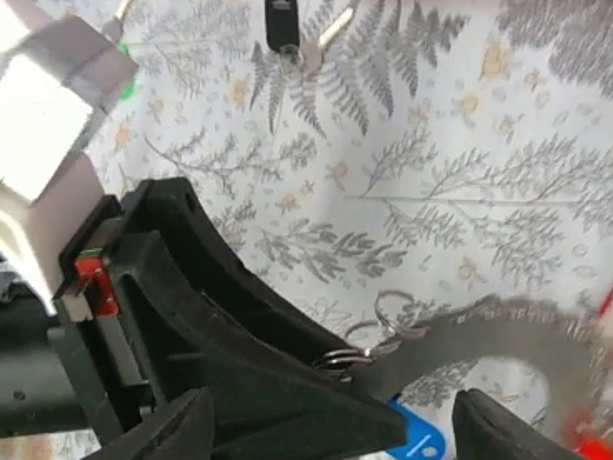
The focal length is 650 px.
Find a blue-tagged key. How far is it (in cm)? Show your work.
Pixel: (422, 450)
Opposite edges: (396, 459), (423, 419)
Span in the image = sqrt((423 - 396)**2 + (459 - 419)**2) = 48 px
Real span ~ 2.1 cm
Depth = focal length * real span / span in the image = 650 * 2.1 / 48 = 28.4 cm
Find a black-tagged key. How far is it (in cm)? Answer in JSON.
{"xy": [282, 4], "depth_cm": 43.7}
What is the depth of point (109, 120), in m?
0.53
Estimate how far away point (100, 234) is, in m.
0.20
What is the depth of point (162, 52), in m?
0.50
